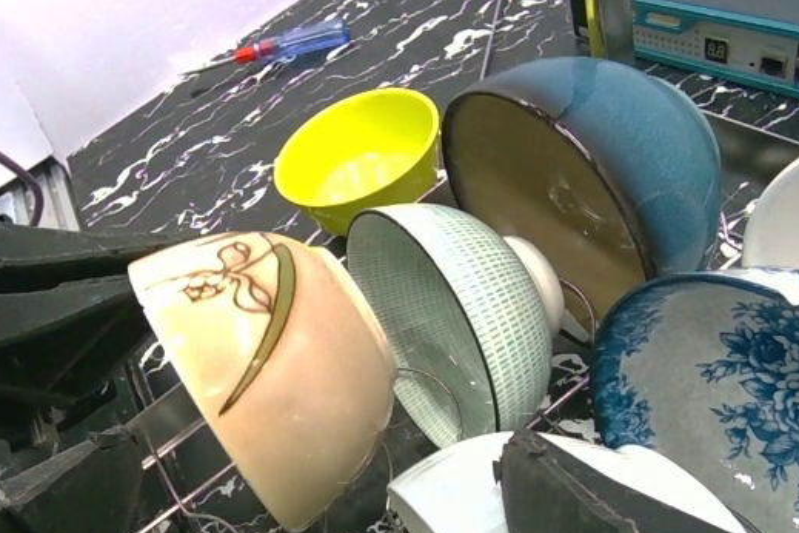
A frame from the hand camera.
Input: I need to center on the blue-patterned bowl at <773, 375>. Shift left or right? Reply in plain English.
Output: In the photo, the blue-patterned bowl at <773, 375> is found to the right of the gripper.
Input: How far ahead along the tool axis is the blue-patterned bowl at <773, 375> from the TCP? Reply in plain English.
Output: The approach-axis offset between the TCP and the blue-patterned bowl at <773, 375> is 52 millimeters.
Input: For alignment with the beige bowl at <260, 318>, what lateral step should the arm take? Reply in plain English.
Output: The left/right gap between the gripper fingers and the beige bowl at <260, 318> measures 19 millimeters to the left.
Input: how far ahead along the gripper direction is the beige bowl at <260, 318>
Reply in plain English.
Output: Counting only the direction the gripper points, the beige bowl at <260, 318> is ahead of the jaw tips by 60 millimeters.
Input: Is the lime-yellow bowl at <356, 164> left or right of the gripper, and by how much? Reply in plain English.
Output: The left/right gap between the gripper fingers and the lime-yellow bowl at <356, 164> measures 16 millimeters to the right.
Input: From the fingertips, how far forward (along the gripper axis) is the lime-yellow bowl at <356, 164>? Reply in plain English.
Output: Only counting the approach direction, the lime-yellow bowl at <356, 164> is forward of the fingertip plane by 336 millimeters.
